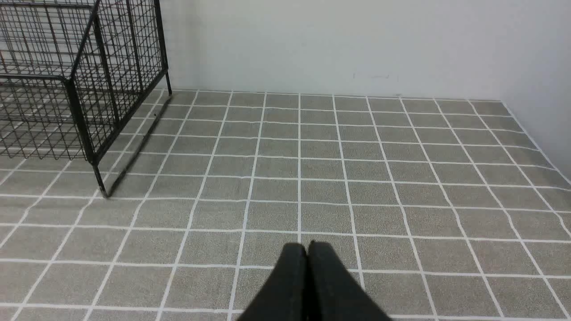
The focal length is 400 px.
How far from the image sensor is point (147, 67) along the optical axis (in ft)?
1.90

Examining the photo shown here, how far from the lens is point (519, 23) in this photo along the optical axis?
566 millimetres

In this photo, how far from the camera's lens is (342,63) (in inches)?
24.15

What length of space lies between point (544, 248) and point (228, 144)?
364mm

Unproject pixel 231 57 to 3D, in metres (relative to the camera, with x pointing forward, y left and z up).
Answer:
(0.615, 0.095, 0.168)

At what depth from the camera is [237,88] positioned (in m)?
0.65

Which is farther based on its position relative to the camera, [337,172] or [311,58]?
[311,58]

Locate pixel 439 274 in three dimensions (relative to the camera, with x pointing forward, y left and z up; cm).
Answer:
(35.7, -12.7, -9.4)

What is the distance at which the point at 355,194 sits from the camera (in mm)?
444

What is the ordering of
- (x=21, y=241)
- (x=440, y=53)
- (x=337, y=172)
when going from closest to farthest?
(x=21, y=241) < (x=337, y=172) < (x=440, y=53)

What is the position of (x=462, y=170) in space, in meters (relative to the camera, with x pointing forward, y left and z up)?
(0.485, -0.202, -0.004)

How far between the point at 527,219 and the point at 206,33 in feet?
1.57

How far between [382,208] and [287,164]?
0.411 ft

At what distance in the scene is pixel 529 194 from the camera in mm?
451

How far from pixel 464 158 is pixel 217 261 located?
13.01 inches

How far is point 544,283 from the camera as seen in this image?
35.1cm

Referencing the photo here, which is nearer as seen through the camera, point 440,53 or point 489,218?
point 489,218

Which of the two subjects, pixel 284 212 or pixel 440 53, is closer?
pixel 284 212

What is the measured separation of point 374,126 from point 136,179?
1.043ft

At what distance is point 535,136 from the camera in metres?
0.58

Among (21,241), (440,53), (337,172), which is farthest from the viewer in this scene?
(440,53)

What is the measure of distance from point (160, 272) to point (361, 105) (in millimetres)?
390

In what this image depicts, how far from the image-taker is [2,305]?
31.9 centimetres
